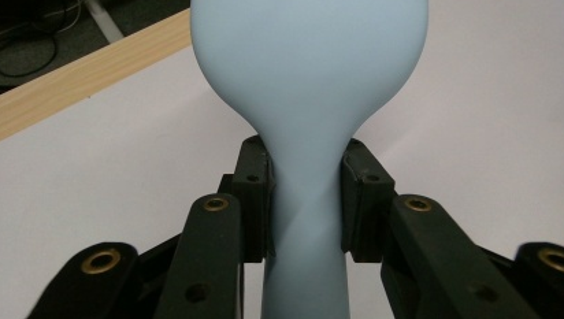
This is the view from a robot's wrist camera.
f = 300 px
does the point at [423, 240] exceed 80mm in distance from the camera -> no
Which is nearer in depth, the point at [251, 217] or the point at [489, 92]? -> the point at [251, 217]
Does the point at [293, 192] lie farther from the camera than the point at [69, 100]? -> no
distance from camera to the point at [383, 55] in mm? -> 73mm
what depth is the point at [356, 99] at
(Unit: mm) -> 77mm
how far apart the point at [383, 55] and the point at [356, 99]
(Unit: mm) -> 12mm
